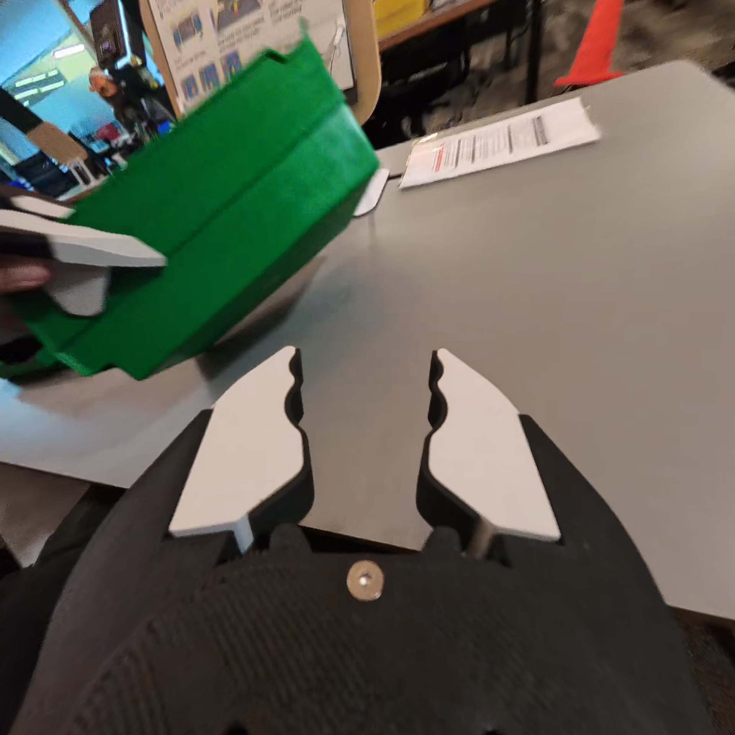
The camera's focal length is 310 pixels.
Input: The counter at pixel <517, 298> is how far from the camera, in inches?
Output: Approximately 11.8 inches.
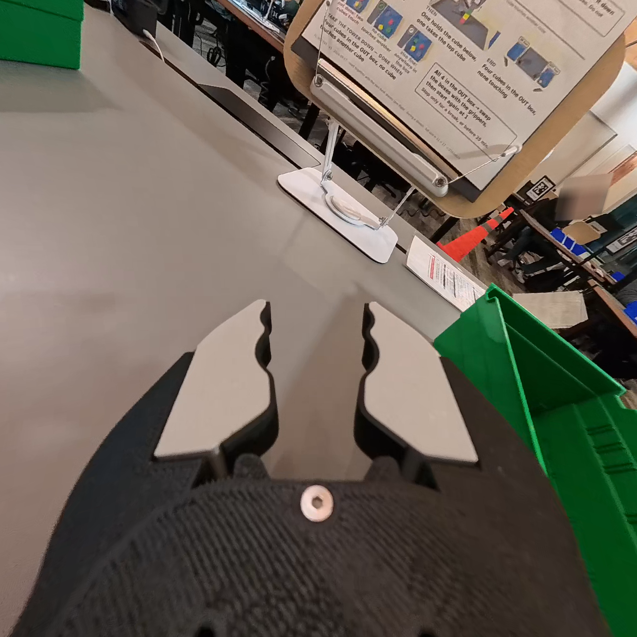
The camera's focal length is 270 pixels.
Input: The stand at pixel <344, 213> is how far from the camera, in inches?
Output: Approximately 18.1 inches.
